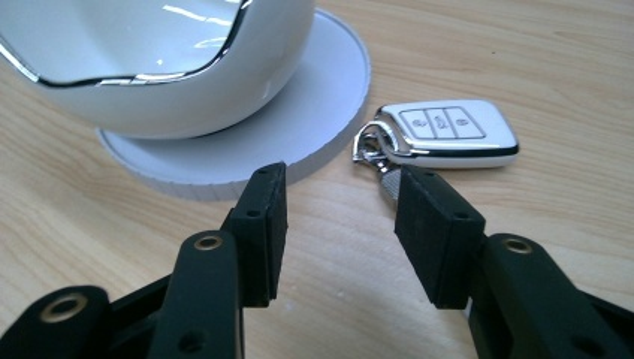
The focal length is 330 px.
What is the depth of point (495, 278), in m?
0.065
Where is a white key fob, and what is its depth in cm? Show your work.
Pixel: (452, 133)
Opposite edges: (359, 133), (513, 133)
Size in the image = 513 - 359 = 154 px
Real size ~ 7.5 cm
Distance = focal length * real size / size in the image = 330 * 7.5 / 154 = 16.1 cm
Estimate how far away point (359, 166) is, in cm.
17.2
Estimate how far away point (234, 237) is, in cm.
7.5
